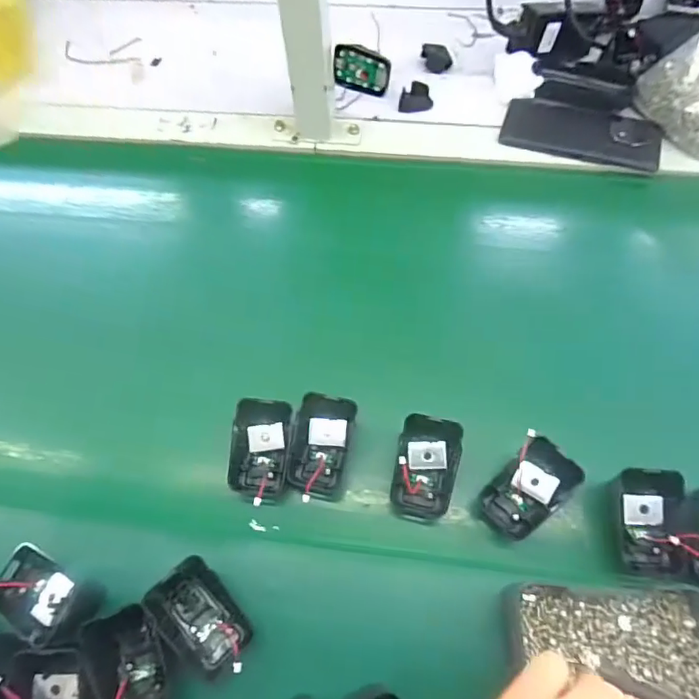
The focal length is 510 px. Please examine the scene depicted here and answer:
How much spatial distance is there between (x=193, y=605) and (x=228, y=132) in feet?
1.567

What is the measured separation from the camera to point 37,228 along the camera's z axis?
4.295 feet

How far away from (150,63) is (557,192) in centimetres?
56.0

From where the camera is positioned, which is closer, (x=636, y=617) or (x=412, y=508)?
(x=636, y=617)

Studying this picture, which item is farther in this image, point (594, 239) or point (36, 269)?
point (36, 269)

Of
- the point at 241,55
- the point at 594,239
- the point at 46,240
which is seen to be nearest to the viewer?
the point at 241,55

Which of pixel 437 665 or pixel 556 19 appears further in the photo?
pixel 556 19

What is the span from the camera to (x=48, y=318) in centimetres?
141.1

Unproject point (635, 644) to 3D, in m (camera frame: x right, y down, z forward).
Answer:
(0.175, 0.181, 0.315)

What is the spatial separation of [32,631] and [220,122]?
1.672 ft

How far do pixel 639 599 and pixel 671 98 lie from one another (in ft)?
1.552

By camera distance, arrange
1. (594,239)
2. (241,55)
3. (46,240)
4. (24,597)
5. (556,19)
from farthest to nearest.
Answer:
(46,240), (594,239), (241,55), (556,19), (24,597)

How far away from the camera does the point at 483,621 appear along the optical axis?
0.387 metres

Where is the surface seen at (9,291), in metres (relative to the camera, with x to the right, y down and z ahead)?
(-0.865, -0.147, 1.309)

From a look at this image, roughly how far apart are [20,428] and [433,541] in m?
1.367

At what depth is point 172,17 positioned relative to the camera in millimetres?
697

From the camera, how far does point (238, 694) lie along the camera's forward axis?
0.352 meters

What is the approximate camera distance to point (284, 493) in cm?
38.5

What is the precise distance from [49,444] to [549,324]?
4.468ft

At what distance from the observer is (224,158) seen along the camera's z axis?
0.587 m

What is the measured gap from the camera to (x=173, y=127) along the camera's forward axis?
583 millimetres

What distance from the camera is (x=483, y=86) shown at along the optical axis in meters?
0.593

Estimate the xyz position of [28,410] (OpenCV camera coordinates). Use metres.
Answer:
(-0.874, 0.166, 1.399)
